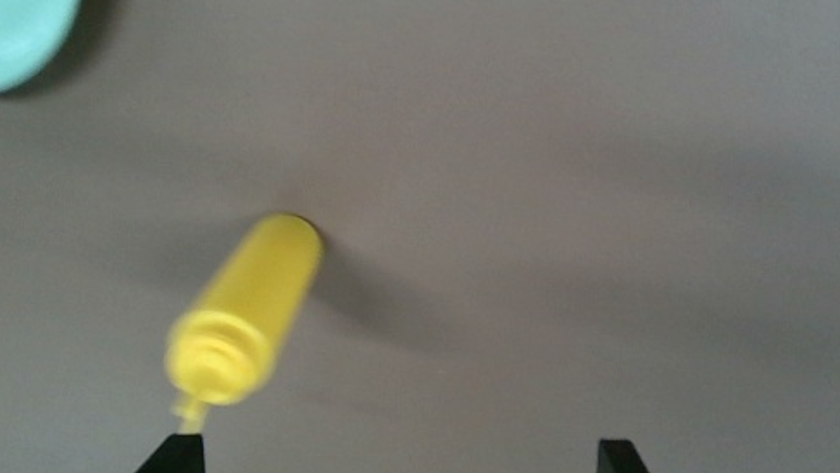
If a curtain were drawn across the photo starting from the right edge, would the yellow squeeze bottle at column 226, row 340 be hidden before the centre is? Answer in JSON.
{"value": "no"}
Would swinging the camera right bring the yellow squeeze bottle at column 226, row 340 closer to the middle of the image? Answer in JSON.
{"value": "no"}
